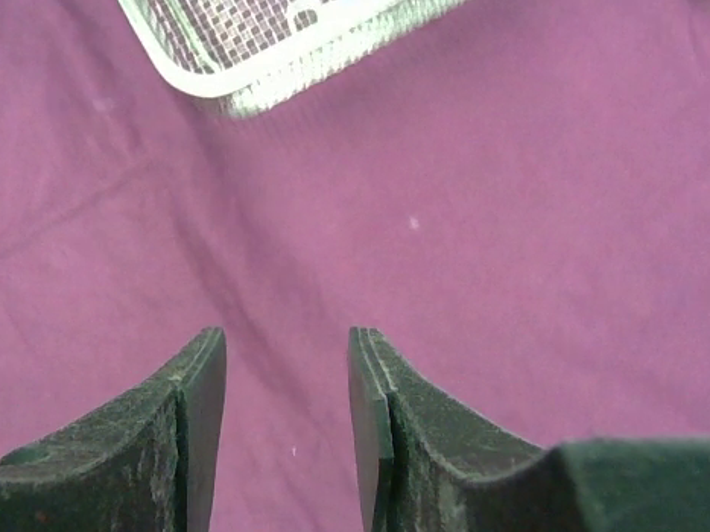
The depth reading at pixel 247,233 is 308 mm.
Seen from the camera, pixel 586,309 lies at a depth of 311 mm.
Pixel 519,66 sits 318 mm from the camera.
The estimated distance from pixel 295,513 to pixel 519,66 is 258 mm.
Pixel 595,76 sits 319 mm from the camera.
